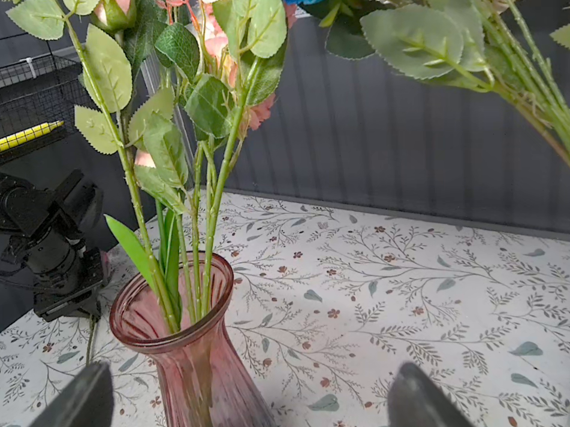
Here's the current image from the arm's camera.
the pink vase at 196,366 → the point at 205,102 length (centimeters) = 18.0
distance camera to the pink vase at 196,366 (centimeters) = 30.8
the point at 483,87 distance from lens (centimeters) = 20.5
